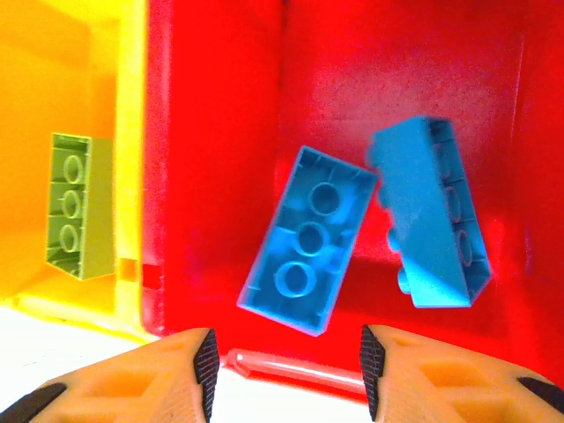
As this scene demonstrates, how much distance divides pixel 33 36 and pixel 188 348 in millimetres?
186

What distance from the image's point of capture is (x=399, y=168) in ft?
0.39

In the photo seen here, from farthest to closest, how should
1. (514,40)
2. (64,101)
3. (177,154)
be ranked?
(64,101)
(514,40)
(177,154)

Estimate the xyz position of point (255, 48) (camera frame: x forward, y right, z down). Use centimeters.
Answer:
(13.5, -1.2, -6.4)

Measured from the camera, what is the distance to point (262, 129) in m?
0.15

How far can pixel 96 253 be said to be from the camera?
0.511 ft

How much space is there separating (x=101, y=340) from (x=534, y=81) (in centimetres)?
25.8

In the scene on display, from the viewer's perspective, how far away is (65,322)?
0.17m

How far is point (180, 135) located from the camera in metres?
0.10

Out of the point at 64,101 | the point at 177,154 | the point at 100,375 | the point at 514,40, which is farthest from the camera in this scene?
the point at 64,101

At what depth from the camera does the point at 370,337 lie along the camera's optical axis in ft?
0.28

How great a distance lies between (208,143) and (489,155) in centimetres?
10.7

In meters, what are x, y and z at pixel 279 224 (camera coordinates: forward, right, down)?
(0.135, -0.002, 0.005)

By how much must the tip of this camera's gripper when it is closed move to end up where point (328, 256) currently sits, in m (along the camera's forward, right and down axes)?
(0.038, 0.015, -0.019)

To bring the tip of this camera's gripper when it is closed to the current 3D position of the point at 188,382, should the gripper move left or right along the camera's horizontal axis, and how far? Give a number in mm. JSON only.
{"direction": "left", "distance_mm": 21}

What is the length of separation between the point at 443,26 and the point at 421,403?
13.7 centimetres

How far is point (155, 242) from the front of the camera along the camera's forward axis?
0.10 metres

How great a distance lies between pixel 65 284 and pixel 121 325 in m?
0.09

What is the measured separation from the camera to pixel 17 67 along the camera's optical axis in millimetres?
168

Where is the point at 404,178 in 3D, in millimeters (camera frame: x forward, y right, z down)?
(117, 41, -11)

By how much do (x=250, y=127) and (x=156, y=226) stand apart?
6.0 cm

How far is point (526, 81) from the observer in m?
0.12

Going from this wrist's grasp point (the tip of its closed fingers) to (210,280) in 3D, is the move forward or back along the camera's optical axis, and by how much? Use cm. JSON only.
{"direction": "forward", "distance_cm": 2.6}

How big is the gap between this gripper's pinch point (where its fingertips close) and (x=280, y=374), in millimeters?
50

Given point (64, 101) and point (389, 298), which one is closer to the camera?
point (389, 298)

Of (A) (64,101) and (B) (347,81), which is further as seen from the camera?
(A) (64,101)

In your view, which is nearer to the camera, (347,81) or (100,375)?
(100,375)
